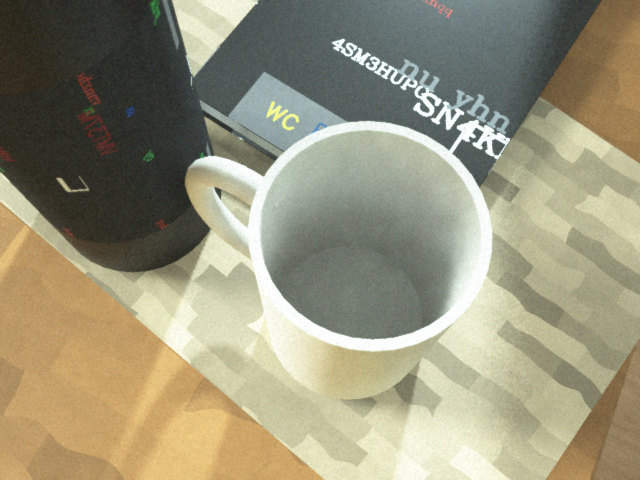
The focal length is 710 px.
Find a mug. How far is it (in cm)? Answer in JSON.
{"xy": [354, 249], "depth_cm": 31.5}
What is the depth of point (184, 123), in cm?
23.8
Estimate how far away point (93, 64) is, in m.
0.17
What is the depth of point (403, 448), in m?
0.29
